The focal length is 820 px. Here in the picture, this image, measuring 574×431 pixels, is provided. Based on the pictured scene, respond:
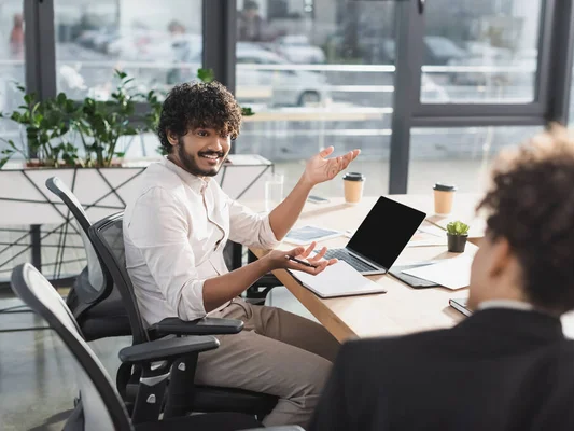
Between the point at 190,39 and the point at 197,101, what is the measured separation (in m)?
2.05

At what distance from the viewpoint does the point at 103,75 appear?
4.13 m

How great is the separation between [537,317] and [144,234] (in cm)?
126

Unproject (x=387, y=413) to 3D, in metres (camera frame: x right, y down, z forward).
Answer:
(0.13, 0.25, 1.02)

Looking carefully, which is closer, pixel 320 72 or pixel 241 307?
pixel 241 307

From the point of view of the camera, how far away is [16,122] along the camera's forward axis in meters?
3.87

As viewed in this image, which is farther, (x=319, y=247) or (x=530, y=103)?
(x=530, y=103)

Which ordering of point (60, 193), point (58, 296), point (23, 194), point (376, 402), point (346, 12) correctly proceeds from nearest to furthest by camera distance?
point (376, 402)
point (58, 296)
point (60, 193)
point (23, 194)
point (346, 12)

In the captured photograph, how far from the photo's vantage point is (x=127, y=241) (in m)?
2.16

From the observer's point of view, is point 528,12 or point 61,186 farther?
point 528,12

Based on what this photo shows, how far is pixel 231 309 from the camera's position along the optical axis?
2315 millimetres

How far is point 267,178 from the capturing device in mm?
3871

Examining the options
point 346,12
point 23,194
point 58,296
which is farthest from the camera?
point 346,12

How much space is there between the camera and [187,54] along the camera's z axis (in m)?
4.23

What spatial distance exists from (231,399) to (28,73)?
101 inches

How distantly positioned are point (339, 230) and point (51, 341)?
154 cm

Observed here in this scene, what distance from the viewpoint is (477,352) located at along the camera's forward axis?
39.5 inches

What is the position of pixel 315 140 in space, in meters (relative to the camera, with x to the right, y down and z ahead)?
(0.15, -0.41, 4.52)

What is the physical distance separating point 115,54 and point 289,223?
196 centimetres

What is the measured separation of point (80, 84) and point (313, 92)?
4.03 feet

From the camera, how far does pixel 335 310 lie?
2.01m

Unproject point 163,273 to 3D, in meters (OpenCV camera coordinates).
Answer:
(-0.31, 0.15, 2.07)

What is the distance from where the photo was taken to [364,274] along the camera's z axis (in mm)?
2308
